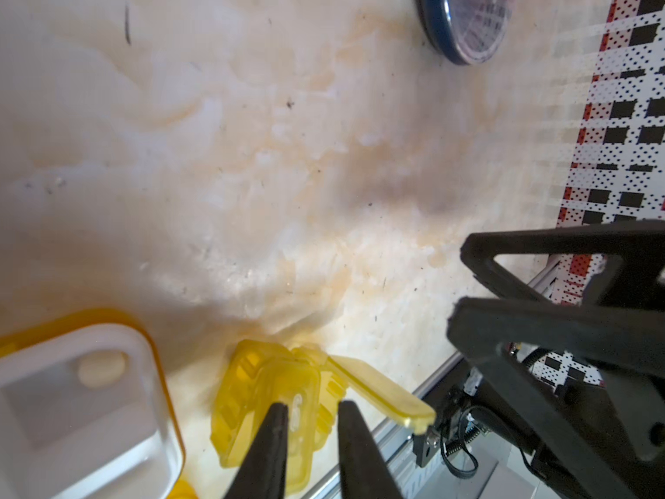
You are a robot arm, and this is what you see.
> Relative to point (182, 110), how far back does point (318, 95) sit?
0.032 m
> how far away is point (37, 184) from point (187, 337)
0.061 m
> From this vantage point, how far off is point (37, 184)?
0.067 m
